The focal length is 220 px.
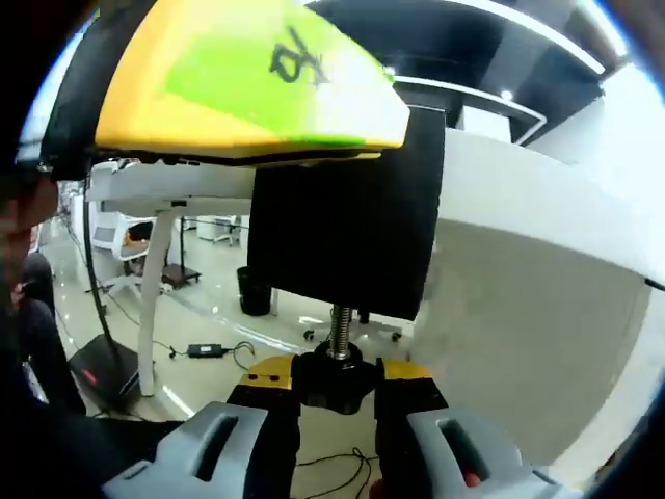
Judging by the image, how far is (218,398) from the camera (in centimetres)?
60.2

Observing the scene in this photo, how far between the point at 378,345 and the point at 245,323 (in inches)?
32.03

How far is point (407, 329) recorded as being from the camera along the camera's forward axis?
1.41 m

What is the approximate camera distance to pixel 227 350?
2.957ft

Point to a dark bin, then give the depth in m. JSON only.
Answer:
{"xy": [253, 292], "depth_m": 1.342}

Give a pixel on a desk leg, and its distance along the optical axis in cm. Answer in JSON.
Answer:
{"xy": [154, 272], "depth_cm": 46.1}

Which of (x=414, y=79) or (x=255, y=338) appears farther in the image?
(x=414, y=79)

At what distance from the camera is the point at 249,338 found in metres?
1.08

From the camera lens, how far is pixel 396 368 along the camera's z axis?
86 mm

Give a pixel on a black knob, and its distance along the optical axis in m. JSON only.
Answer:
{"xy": [335, 378], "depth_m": 0.084}

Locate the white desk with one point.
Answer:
[540, 269]

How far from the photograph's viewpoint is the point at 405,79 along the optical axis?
227.1cm

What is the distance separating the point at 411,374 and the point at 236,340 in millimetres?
1203

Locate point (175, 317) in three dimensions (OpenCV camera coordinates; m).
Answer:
(-1.052, 0.426, 1.045)

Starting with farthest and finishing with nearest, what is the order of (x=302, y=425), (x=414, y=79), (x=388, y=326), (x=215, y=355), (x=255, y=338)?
(x=414, y=79) → (x=388, y=326) → (x=255, y=338) → (x=215, y=355) → (x=302, y=425)

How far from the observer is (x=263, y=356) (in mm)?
954

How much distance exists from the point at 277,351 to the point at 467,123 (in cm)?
342.2

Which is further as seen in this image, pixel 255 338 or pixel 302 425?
pixel 255 338

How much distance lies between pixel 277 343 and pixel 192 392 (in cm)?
56.7

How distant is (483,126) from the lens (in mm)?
2300

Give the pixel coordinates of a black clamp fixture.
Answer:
[348, 239]

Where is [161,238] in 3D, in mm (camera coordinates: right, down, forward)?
(-502, -32, 460)
